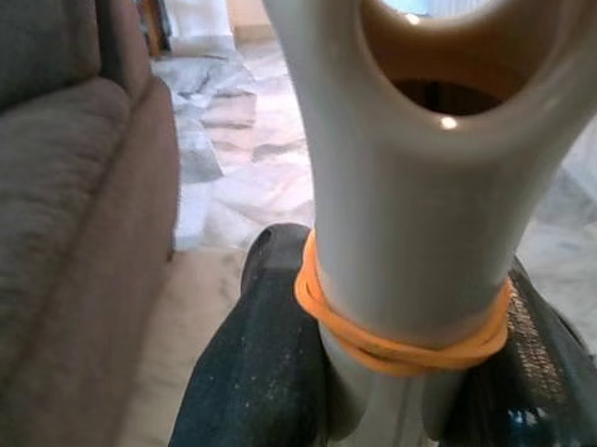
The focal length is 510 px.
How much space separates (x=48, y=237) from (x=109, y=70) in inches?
18.99

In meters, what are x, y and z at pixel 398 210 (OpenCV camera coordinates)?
(0.013, -0.002, 0.066)

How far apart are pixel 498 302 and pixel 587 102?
0.027 m

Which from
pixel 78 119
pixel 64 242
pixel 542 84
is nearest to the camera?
pixel 542 84

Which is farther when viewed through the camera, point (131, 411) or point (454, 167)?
point (131, 411)

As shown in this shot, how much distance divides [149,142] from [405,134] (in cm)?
97.2

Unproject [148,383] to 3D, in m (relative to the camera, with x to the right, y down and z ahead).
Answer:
(-0.293, 0.315, 1.044)

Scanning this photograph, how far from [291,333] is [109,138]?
849 millimetres

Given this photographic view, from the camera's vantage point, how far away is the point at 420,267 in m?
0.069

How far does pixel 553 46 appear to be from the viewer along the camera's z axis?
5.9 centimetres

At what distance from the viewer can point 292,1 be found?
5.7 cm

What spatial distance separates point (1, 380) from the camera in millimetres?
452

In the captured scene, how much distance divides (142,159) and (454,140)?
0.927 meters

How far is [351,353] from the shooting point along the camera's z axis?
0.061 metres

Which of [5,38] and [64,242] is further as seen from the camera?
[5,38]

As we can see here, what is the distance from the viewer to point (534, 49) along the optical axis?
0.062 metres

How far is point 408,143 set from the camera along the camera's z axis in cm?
6.0

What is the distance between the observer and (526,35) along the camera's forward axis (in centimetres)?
6.2

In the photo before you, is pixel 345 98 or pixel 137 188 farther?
pixel 137 188

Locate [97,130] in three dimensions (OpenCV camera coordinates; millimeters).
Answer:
(-317, -148, 839)

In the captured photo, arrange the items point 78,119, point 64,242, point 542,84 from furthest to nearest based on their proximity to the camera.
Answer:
point 78,119 > point 64,242 > point 542,84

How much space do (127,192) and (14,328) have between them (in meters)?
0.419

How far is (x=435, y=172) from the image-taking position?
6.1 centimetres
